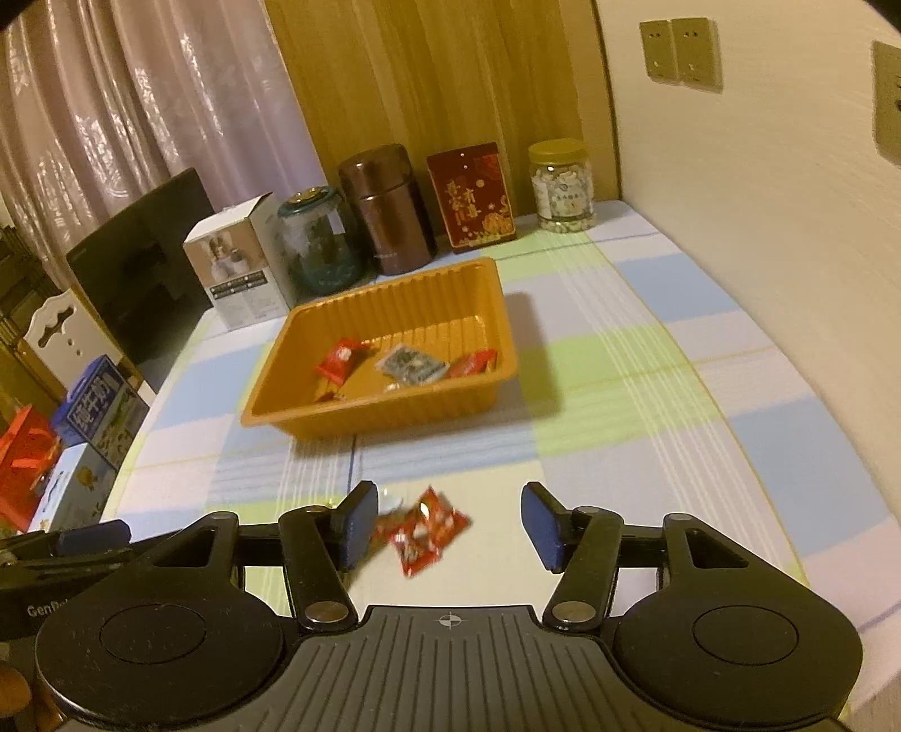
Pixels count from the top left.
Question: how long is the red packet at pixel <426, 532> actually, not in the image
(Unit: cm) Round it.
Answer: Roughly 6 centimetres.

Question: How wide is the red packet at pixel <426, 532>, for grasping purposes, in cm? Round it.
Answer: It's about 4 centimetres across.

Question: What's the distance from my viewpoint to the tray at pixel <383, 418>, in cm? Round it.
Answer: That's 39 centimetres.

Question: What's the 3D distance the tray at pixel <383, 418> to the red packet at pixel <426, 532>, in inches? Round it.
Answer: It's about 5 inches.

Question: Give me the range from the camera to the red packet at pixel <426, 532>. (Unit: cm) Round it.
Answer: Depth: 31 centimetres.

